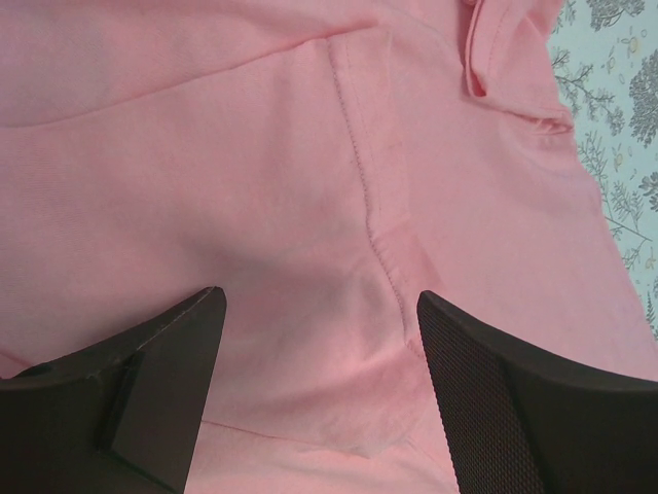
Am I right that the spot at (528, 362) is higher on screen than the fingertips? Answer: No.
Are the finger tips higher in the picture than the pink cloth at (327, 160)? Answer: No.
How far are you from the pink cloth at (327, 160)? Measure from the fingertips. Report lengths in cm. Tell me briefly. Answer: The gap is 5.6 centimetres.
